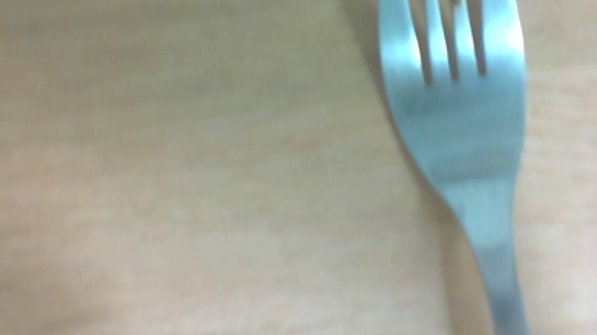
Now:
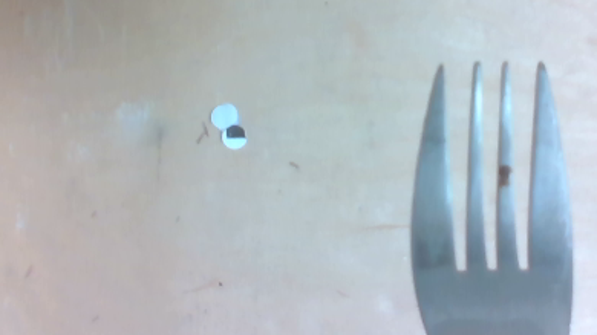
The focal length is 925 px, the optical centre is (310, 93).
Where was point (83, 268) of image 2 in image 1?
out of view
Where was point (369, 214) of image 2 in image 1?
out of view
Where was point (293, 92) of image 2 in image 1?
out of view
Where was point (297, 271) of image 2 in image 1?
out of view
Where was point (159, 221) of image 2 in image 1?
out of view
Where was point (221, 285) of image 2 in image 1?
out of view
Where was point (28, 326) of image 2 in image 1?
out of view
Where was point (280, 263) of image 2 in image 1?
out of view
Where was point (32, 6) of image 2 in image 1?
out of view
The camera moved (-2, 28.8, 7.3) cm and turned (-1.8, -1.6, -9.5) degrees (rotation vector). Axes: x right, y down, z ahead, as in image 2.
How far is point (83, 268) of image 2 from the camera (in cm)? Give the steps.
Match in image 1: out of view, so can't triangulate
Depth ≈ 29.1 cm
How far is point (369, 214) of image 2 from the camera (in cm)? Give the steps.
Match in image 1: out of view, so can't triangulate
Depth ≈ 29.1 cm
